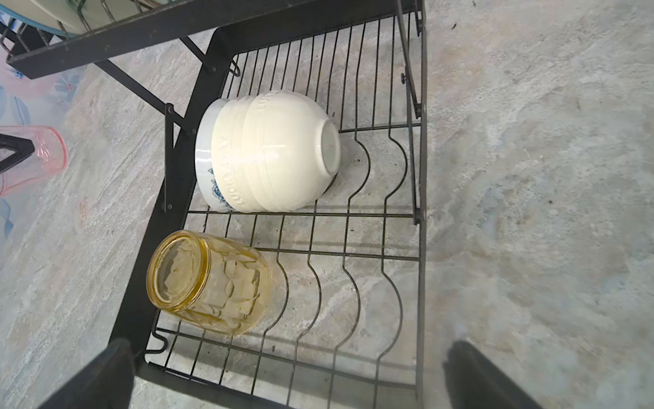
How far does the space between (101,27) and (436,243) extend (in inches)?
11.83

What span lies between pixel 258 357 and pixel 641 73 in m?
0.41

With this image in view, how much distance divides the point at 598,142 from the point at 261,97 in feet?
0.96

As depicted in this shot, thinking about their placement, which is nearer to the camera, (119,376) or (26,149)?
(119,376)

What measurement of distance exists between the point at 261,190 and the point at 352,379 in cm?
17.2

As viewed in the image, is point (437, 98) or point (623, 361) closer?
point (623, 361)

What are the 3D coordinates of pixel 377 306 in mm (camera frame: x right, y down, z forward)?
(43, 85, 317)

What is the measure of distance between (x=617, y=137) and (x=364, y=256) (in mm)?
230

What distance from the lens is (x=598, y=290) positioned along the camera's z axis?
0.27 metres

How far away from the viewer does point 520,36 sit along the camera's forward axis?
35.6 centimetres

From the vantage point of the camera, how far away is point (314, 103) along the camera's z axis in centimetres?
30.4

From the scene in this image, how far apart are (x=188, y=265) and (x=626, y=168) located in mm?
359

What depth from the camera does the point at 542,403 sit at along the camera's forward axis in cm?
26.2

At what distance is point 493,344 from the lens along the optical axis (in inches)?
11.08

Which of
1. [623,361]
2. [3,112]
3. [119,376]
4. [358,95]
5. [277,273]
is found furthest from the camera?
[3,112]

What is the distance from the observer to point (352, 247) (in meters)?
0.34

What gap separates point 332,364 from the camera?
0.31 metres

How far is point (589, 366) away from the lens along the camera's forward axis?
0.857ft

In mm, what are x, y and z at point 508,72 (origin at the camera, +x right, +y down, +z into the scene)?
(182, -127, 348)

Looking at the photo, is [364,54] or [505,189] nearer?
[505,189]

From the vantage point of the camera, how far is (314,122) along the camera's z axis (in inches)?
11.33

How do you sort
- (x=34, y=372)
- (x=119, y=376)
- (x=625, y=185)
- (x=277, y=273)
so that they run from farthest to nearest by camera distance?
(x=34, y=372)
(x=277, y=273)
(x=625, y=185)
(x=119, y=376)

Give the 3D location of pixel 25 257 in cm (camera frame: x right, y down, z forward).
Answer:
(-52.3, 8.6, 52.6)
